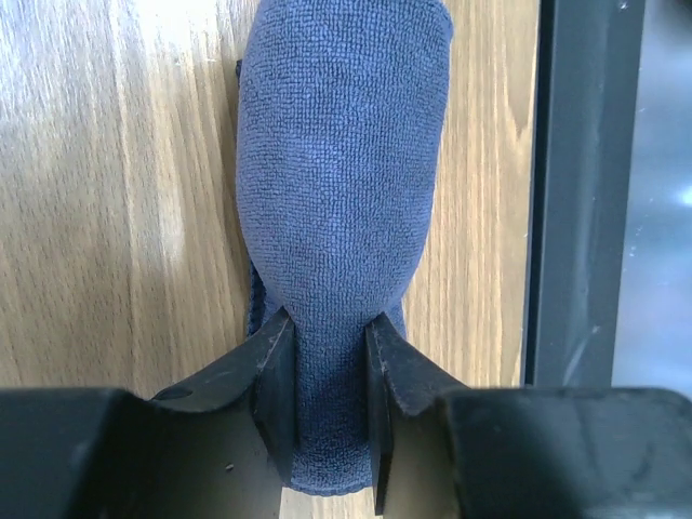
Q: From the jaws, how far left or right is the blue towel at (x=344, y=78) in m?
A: right: 0.005
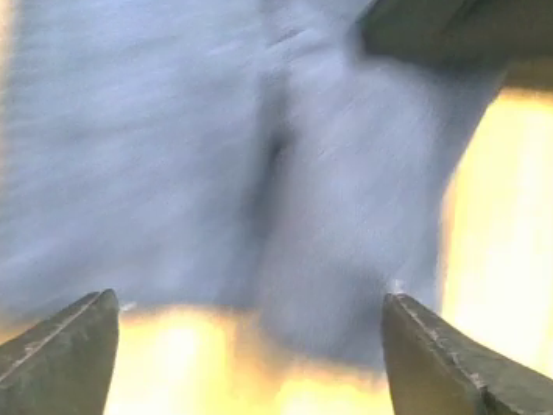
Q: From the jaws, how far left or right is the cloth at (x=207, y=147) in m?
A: left: 0.014
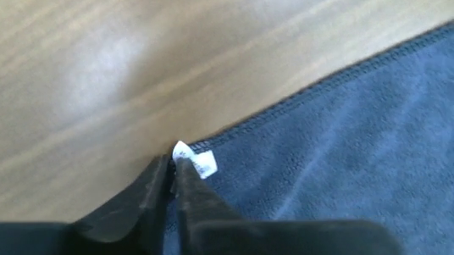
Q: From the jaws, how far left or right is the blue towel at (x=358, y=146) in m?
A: right: 0.086
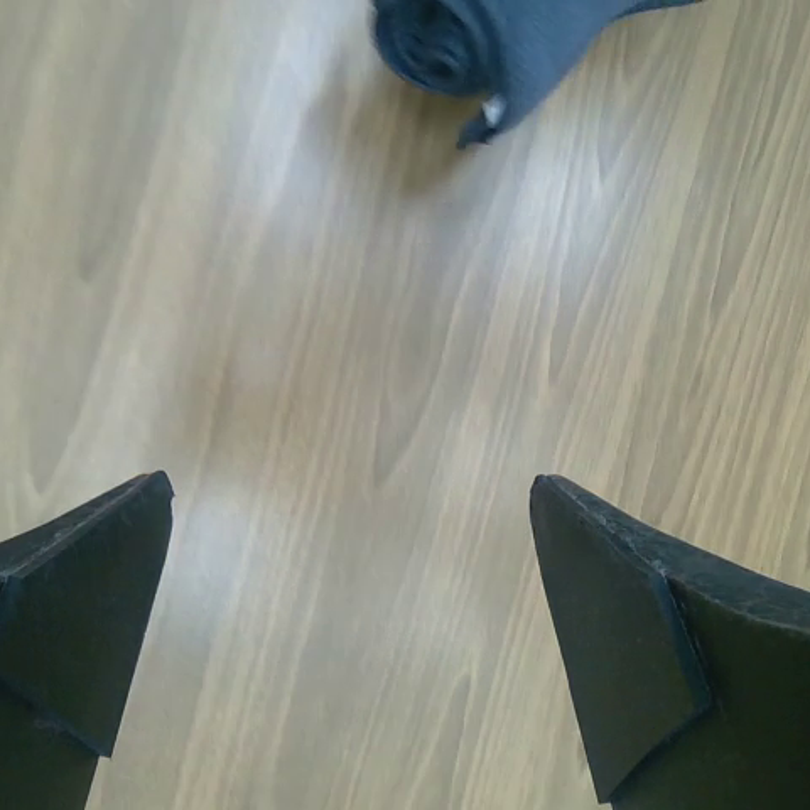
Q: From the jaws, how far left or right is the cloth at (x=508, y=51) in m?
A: right: 0.050
